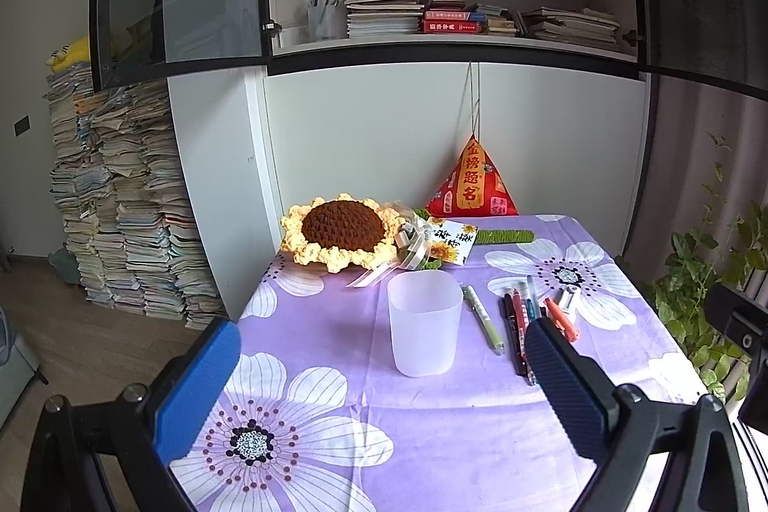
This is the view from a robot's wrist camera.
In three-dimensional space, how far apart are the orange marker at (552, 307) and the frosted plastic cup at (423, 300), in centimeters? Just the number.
17.5
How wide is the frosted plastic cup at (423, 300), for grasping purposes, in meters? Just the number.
0.065
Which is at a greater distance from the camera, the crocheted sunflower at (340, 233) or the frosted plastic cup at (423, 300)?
crocheted sunflower
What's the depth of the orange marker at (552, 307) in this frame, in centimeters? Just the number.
38.4
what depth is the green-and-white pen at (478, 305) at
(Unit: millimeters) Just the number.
427
